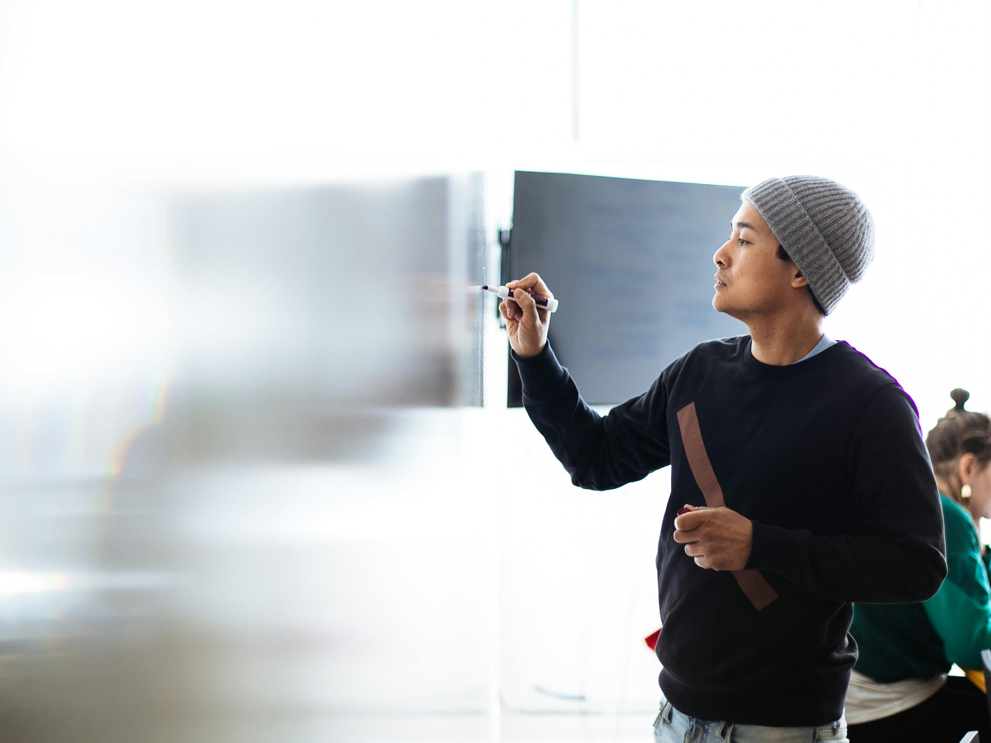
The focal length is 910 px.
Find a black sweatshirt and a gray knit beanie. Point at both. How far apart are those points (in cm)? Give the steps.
Black sweatshirt: pixel (794, 498), depth ≈ 135.1 cm
Gray knit beanie: pixel (818, 231), depth ≈ 144.1 cm
Difference across the image ≈ 41.2 cm
Depth difference = 144.1 - 135.1 = 9.0 cm
Distance = √(difference across the image² + depth difference²) = √(41.2² + 9.0²) = 42.2 cm
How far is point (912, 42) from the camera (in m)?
3.184
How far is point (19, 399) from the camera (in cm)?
35.7
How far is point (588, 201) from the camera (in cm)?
255.0
